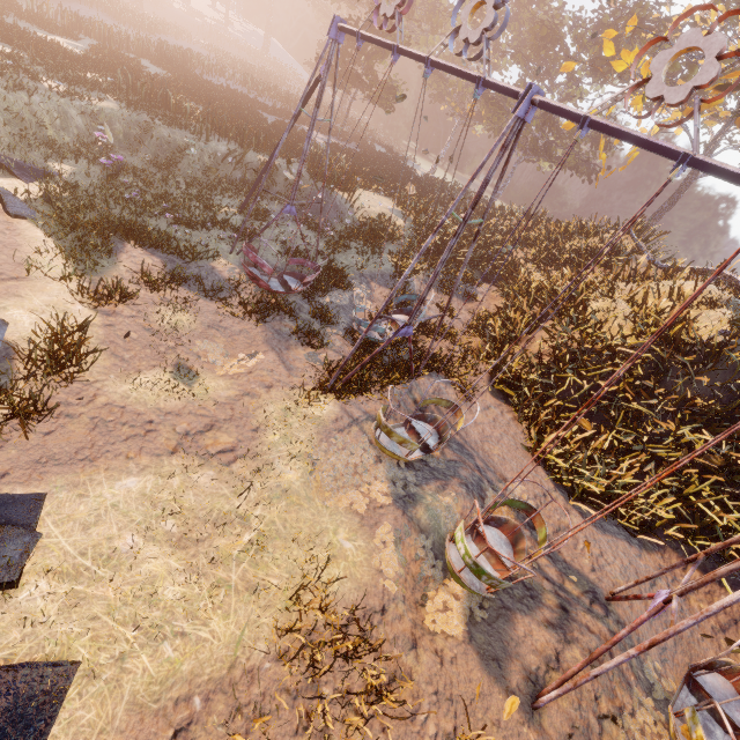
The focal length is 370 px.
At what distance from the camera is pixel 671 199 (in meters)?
32.8

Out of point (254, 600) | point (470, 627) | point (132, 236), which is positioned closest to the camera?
point (254, 600)

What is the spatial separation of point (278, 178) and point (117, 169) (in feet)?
22.7

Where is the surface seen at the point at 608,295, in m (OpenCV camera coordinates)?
(7.97, -2.49, 12.35)

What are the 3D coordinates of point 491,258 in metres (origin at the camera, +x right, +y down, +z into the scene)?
(6.55, -5.99, 19.88)

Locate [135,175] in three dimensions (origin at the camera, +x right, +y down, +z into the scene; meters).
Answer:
(-7.78, -6.48, 12.30)

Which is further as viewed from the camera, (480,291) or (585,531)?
(480,291)

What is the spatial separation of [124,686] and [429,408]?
7.37 metres

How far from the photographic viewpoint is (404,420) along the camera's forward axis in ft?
29.1

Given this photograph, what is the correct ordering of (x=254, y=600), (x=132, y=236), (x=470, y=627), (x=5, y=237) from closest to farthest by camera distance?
(x=254, y=600), (x=470, y=627), (x=5, y=237), (x=132, y=236)

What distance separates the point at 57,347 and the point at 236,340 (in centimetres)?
335

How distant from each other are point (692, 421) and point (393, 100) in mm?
31758

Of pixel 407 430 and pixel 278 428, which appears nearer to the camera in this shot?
pixel 278 428

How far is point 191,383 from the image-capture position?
22.9 ft

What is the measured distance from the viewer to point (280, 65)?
61250 millimetres

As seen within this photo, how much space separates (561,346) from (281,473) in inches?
363

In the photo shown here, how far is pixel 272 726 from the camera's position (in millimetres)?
3836

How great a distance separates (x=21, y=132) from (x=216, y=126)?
316 inches

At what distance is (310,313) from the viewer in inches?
423

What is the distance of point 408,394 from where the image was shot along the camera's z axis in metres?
9.40

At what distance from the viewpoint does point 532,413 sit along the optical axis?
10406 millimetres

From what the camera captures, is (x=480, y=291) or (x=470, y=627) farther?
(x=480, y=291)

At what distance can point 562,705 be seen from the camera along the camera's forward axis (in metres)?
5.11
